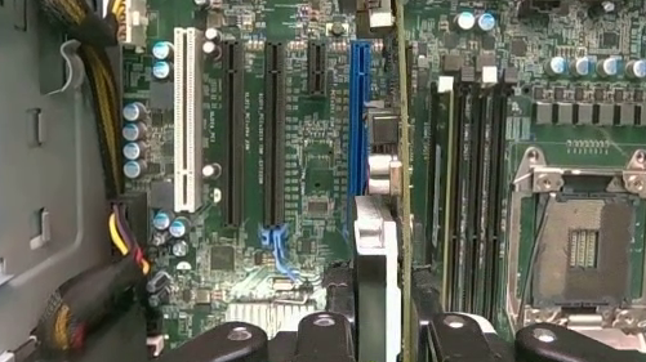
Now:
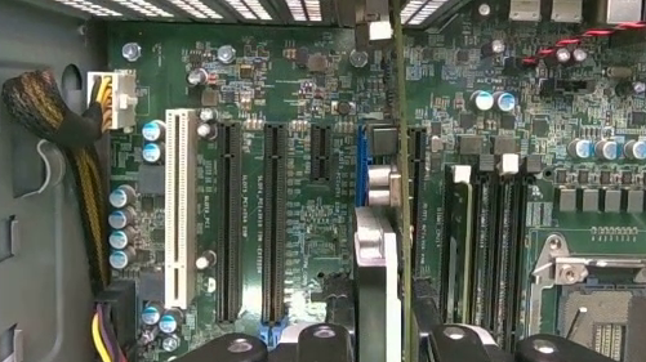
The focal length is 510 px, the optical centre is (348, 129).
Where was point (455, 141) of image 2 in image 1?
[440, 60]
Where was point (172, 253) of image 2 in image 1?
[181, 160]
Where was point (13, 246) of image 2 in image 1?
[40, 135]
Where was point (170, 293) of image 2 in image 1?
[180, 198]
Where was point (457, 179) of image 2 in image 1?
[441, 89]
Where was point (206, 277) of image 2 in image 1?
[212, 188]
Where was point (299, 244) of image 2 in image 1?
[297, 156]
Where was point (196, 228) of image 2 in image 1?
[203, 142]
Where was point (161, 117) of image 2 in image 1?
[170, 38]
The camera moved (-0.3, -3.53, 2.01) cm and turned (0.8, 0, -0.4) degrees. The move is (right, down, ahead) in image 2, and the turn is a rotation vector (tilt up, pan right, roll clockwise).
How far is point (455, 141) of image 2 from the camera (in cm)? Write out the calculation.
Same point in image 1: (440, 60)
Lens distortion: small
With the camera's turn undone = (440, 60) rotated by (-0.8, 0, 0.4) degrees = (440, 68)
Disparity in y = 68 − 141 = -73 px
Pixels from centre = 68 − 129 = -61 px
Depth = (focal length × move down − pixels from centre × move ahead) / disparity = (510 × (-3.53) − (-61) × 2.01) / (-73) = (-1800.3 − (-122.61)) / (-73) = -1677.69 / (-73) = 23.0 cm
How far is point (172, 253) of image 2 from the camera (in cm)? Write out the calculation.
Same point in image 1: (181, 160)
Lens distortion: small
With the camera's turn undone = (181, 160) rotated by (-0.8, 0, 0.4) degrees = (181, 166)
Disparity in y = 166 − 253 = -87 px
Pixels from centre = 166 − 129 = 37 px
Depth = (focal length × move down − pixels from centre × move ahead) / disparity = (510 × (-3.53) − 37 × 2.01) / (-87) = (-1800.3 − 74.37) / (-87) = -1874.67 / (-87) = 21.5 cm
